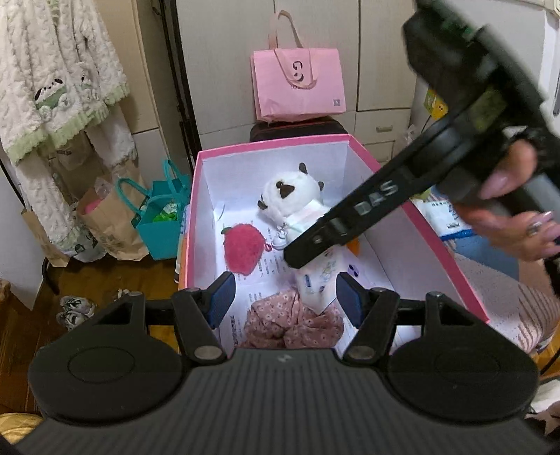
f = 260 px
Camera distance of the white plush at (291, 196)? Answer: 31.2 cm
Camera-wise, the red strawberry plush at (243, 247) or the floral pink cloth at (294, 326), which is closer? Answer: the floral pink cloth
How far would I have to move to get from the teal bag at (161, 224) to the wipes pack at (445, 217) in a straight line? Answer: 80.5 cm
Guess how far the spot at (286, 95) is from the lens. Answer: 82.8 cm
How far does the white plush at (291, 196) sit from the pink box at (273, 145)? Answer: 7.0 cm
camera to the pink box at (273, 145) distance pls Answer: 32.3 cm
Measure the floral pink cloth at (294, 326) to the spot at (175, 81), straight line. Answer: 115.2 cm
